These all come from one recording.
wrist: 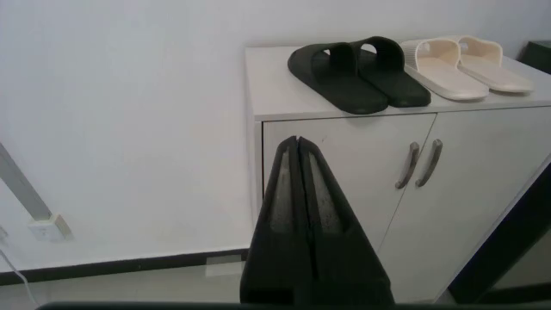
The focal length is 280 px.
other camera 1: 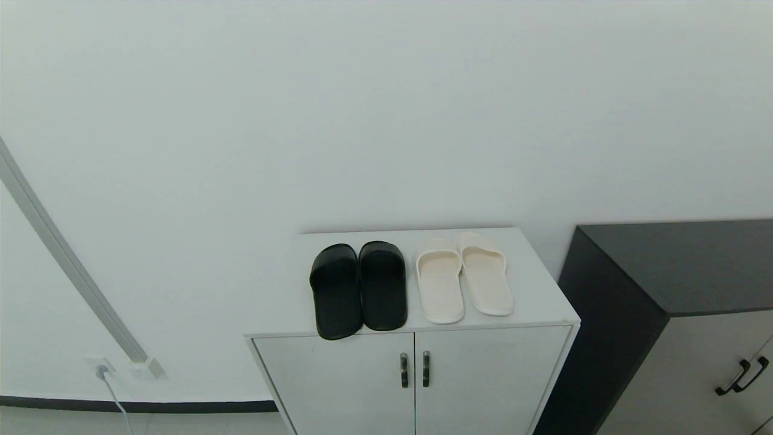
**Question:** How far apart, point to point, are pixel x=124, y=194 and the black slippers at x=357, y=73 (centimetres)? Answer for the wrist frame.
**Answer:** 58.2 centimetres

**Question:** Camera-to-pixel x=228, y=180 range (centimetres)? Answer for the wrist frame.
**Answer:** 67.6 centimetres

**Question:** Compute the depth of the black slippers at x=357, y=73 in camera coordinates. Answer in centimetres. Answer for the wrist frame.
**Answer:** 35.5 centimetres

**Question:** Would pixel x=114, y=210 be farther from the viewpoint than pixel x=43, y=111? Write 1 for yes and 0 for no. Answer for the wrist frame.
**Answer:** 1

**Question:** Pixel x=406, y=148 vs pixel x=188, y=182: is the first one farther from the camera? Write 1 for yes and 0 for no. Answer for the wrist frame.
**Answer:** 0

